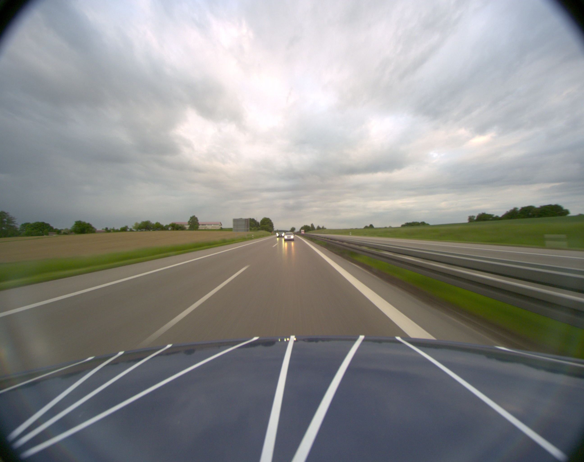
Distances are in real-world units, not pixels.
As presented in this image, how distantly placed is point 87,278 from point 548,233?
34155 millimetres

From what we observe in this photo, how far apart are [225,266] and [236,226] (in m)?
41.1

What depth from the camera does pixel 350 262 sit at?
32.5 feet

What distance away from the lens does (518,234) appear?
21.5 metres

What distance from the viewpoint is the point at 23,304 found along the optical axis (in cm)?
540

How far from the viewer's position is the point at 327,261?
1065cm

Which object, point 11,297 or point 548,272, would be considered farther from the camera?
point 548,272

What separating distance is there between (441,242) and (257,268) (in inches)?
959

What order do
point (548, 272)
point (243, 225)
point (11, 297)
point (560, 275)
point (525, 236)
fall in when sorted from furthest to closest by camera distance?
point (243, 225) > point (525, 236) > point (548, 272) > point (560, 275) > point (11, 297)

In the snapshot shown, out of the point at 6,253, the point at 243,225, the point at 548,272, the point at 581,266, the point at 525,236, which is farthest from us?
the point at 6,253

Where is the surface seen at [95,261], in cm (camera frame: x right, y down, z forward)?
(-1127, 159, 1168)

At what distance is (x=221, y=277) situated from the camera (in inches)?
304

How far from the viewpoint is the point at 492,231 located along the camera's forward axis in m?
25.6

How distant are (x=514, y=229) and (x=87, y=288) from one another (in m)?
35.7

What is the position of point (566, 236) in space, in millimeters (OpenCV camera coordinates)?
(23267, 266, 17437)

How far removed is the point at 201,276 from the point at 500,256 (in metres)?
17.0

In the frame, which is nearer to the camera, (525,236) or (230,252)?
(230,252)

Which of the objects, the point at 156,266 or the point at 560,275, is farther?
the point at 156,266

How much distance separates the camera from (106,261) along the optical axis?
12333 mm

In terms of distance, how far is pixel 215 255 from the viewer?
1564 cm

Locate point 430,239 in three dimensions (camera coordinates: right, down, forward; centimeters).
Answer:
(2018, 87, 3010)

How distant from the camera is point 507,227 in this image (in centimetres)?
2527

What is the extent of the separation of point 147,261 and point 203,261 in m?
3.74
